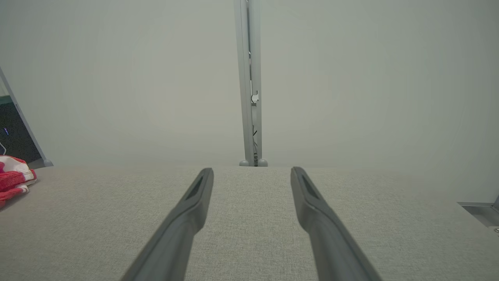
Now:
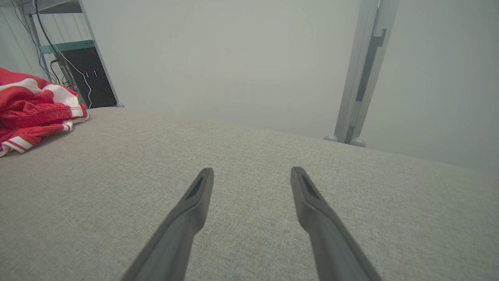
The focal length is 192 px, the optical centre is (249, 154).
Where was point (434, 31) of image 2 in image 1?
[283, 91]
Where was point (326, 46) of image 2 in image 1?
[225, 103]
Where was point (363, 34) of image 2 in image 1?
[245, 95]
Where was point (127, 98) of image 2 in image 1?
[55, 154]
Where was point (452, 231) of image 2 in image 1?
[267, 198]
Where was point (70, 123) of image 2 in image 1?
[24, 186]
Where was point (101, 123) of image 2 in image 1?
[53, 182]
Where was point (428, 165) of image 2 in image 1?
[271, 171]
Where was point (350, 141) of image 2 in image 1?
[257, 162]
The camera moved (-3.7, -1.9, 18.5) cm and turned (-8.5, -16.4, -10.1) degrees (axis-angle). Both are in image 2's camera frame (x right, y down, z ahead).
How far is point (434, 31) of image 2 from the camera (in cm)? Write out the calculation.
Match in image 1: (283, 91)
Lens distortion: too large to triangulate
Depth by eye: about 36.2 cm
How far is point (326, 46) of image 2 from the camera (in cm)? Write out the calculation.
Match in image 1: (225, 103)
Lens distortion: small
Without the rotation = (225, 103) rotated by (8.5, 16.4, 10.1) degrees = (293, 71)
Parallax in x = 293 - 326 = -33 px
Pixels from centre = 293 - 249 = 44 px
Depth = (focal length * move right - pixels from centre * move ahead) / parallax = (192 * (-3.7) - 44 * 18.5) / (-33) = (-710.4 - 814) / (-33) = -1524.4 / (-33) = 46.2 cm
